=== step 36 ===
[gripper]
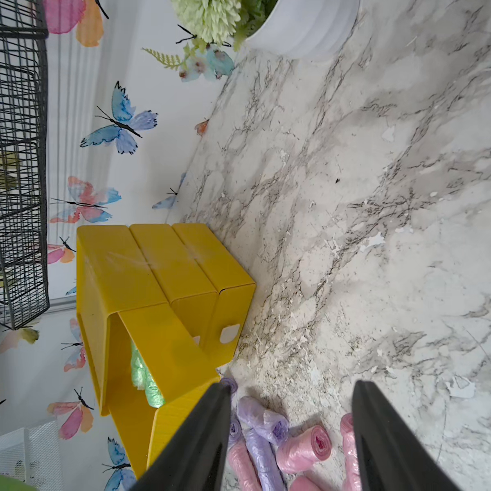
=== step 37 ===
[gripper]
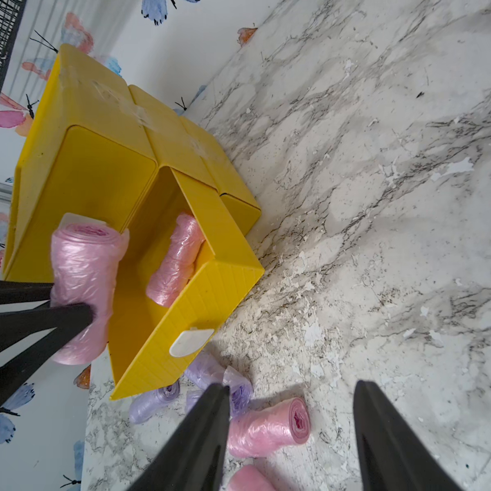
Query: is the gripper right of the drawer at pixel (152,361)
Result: Yep.
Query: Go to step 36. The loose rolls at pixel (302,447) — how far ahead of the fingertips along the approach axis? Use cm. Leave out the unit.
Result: 15.9
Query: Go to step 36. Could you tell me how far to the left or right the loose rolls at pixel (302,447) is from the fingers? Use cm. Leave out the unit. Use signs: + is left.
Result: -2.3
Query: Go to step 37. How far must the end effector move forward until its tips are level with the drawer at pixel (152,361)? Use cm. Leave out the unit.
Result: 12.2
